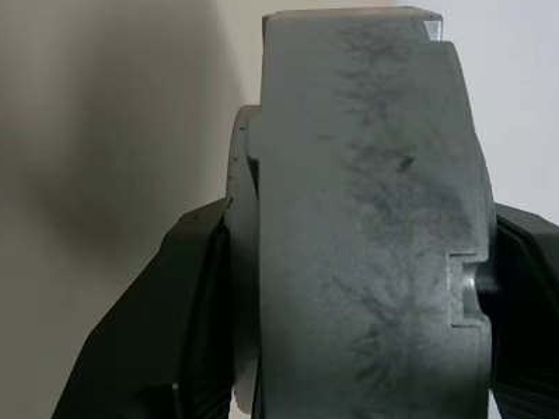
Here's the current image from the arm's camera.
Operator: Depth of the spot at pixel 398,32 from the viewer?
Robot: 8.2cm
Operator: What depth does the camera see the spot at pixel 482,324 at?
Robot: 6.7cm
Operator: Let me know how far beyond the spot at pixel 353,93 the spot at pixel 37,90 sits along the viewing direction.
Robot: 2.2cm
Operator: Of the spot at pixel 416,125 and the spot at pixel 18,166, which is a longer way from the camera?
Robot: The spot at pixel 18,166
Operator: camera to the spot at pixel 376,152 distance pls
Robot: 7.3cm
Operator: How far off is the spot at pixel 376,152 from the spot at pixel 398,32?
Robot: 2.2cm
